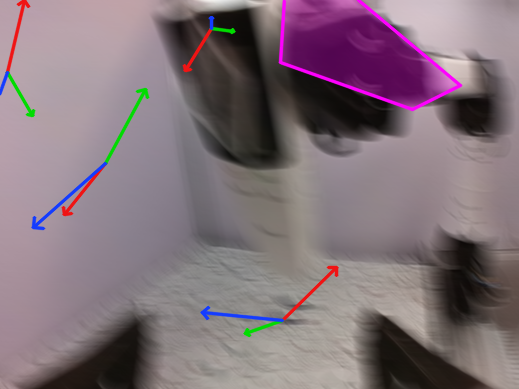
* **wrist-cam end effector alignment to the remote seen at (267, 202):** Right 0.4 centimeters and up 3.7 centimeters.
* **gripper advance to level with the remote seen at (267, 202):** 3.3 centimeters.
